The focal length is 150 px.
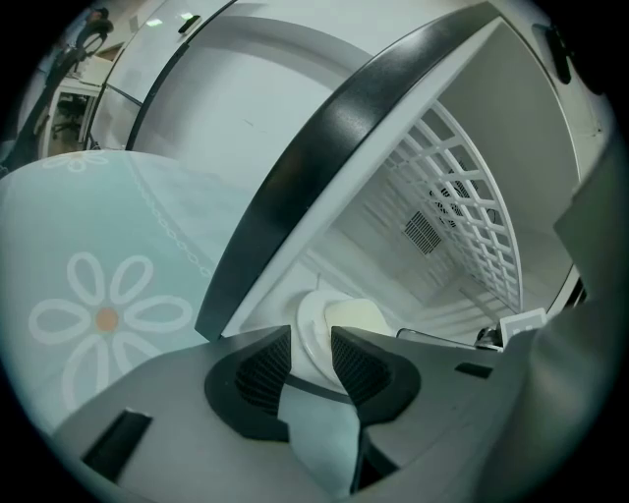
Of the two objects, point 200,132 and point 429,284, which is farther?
point 200,132

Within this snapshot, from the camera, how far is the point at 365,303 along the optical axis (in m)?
0.154

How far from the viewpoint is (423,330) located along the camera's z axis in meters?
0.280

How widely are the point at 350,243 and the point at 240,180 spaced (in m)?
0.509

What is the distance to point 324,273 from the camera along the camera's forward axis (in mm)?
253

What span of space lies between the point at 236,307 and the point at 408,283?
0.327 m

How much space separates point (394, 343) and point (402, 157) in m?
0.195

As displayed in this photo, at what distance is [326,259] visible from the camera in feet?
0.913

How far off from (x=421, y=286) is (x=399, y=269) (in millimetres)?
78

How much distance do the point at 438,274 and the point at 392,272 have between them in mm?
120

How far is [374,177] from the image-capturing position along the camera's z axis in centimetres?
22.4

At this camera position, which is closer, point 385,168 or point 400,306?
point 385,168

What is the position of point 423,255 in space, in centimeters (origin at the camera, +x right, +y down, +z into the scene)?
(22.1, 0.9, 26.5)

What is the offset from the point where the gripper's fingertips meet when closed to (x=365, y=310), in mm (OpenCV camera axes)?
(46, 11, 39)

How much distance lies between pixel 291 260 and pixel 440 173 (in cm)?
17.4

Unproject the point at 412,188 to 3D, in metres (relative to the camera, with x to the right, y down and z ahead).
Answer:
(0.169, -0.111, 0.220)

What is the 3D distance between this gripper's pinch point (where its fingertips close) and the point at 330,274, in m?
0.161

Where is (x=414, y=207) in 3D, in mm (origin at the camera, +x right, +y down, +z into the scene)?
(181, -80, 236)

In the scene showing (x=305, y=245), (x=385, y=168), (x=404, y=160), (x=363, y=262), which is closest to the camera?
(x=305, y=245)

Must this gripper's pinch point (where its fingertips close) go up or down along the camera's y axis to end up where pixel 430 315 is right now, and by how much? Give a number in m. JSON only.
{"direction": "down", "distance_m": 0.100}

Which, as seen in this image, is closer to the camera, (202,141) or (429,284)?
(429,284)

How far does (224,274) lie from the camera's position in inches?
2.70

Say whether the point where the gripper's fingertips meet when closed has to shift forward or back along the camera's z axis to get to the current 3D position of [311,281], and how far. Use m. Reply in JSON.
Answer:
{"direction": "forward", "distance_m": 0.097}

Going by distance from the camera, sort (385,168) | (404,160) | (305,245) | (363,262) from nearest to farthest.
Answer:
(305,245), (404,160), (385,168), (363,262)

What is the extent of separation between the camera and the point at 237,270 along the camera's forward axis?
0.067 m

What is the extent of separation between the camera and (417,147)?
0.113 metres

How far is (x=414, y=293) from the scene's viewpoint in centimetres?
29.4
